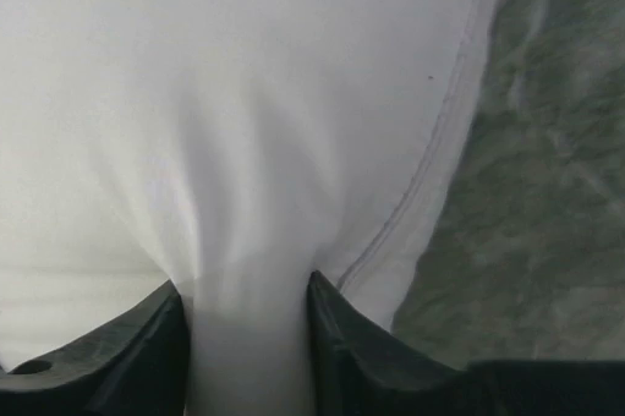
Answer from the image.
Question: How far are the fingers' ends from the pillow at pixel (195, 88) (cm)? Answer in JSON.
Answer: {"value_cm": 6.9}

